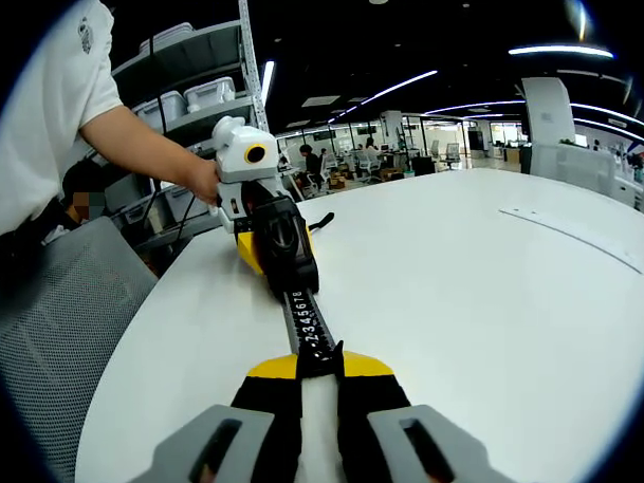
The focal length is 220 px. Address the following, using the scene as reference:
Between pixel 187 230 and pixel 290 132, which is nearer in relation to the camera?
pixel 187 230

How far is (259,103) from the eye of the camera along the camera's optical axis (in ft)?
2.894

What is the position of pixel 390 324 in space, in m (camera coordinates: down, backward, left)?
(0.057, -0.139, -0.047)

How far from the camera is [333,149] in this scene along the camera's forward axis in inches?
212.22

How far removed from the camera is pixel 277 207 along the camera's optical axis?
19.6 cm

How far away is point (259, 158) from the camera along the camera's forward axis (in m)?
0.230

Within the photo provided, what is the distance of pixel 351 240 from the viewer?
0.295 m

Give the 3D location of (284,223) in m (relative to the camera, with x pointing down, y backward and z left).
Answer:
(-0.015, -0.188, 0.031)

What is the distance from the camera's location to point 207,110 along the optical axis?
81.8cm

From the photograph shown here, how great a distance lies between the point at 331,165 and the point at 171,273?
551.0 centimetres

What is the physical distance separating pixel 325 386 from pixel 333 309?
7.2 centimetres

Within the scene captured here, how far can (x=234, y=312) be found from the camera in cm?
19.0

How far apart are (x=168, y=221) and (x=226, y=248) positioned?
1.135 meters

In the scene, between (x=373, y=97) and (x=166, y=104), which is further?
(x=373, y=97)

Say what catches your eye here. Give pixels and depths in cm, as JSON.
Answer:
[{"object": "blade", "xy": [305, 316], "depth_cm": 14.6}]

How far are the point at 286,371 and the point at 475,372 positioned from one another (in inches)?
3.95

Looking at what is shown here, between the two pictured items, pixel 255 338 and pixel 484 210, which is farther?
pixel 484 210

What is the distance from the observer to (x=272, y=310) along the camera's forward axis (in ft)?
0.602
